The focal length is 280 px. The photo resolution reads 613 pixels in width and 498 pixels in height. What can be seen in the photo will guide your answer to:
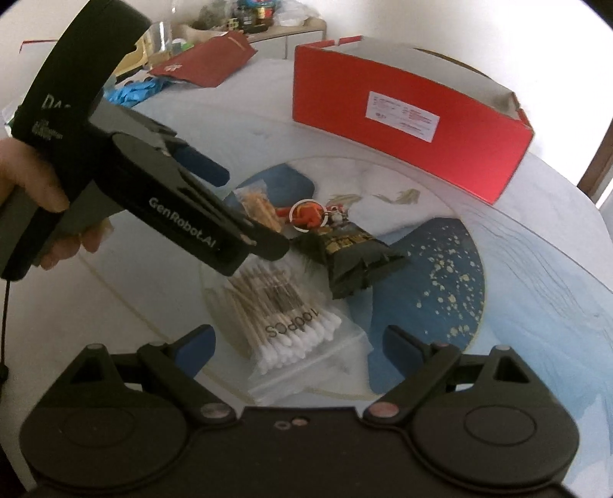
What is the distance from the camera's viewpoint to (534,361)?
16.5 cm

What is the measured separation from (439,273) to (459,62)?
1.062 m

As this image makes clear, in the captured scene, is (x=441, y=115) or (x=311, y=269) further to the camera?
(x=441, y=115)

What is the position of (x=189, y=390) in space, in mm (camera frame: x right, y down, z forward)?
(-28, 32, 63)

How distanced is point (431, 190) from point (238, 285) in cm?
23.7

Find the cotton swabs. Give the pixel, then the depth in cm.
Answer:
(284, 314), 13.4 cm

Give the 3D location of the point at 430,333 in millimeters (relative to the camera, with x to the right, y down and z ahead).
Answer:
(92, 50, 183)

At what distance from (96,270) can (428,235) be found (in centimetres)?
29.3

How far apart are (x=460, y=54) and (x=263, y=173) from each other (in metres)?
1.064

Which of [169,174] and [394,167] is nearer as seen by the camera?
[169,174]

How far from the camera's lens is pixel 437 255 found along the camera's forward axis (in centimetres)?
22.4

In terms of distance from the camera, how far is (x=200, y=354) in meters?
0.106

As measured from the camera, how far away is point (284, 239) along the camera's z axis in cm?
18.7

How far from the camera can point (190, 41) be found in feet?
2.025

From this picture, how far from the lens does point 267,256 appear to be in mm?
177

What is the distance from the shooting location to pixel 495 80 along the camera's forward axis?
2.409 feet

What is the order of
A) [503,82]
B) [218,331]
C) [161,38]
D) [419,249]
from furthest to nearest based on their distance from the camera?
1. [503,82]
2. [161,38]
3. [419,249]
4. [218,331]

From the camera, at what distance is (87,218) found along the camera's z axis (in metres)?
0.118
